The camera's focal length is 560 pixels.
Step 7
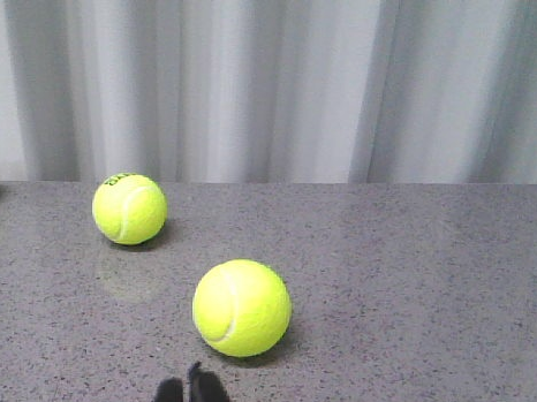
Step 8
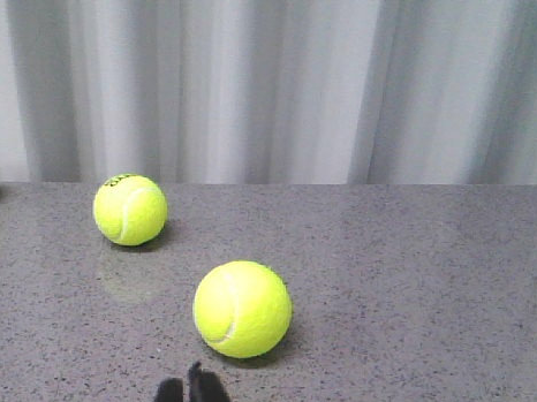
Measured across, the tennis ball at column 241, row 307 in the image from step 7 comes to 6.7 cm.
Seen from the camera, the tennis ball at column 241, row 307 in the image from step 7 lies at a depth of 36.3 cm.
